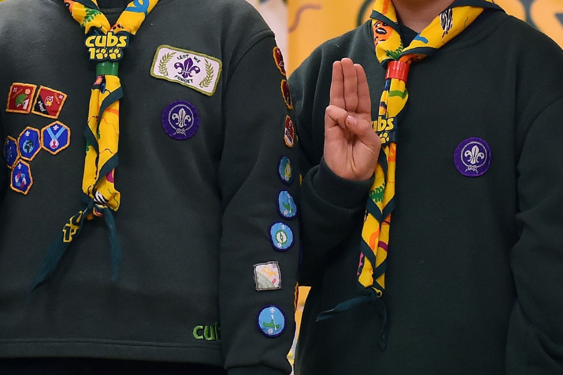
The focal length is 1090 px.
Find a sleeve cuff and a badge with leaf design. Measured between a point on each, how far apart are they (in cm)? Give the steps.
Sleeve cuff: pixel (340, 188), depth: about 134.0 cm
Badge with leaf design: pixel (186, 68), depth: about 128.4 cm
Gap in the image plane: about 23.2 cm
Depth gap = 134.0 - 128.4 = 5.6 cm
Straight-line distance = sqrt(gap in the image plane^2 + depth gap^2) = sqrt(23.2^2 + 5.6^2) = 23.9 cm
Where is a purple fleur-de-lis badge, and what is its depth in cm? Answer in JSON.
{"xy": [472, 157], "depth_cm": 134.1}
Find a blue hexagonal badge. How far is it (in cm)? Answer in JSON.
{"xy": [55, 137], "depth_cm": 126.1}
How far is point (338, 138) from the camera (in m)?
1.350
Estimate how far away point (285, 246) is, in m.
1.267
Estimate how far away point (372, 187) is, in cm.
135.8
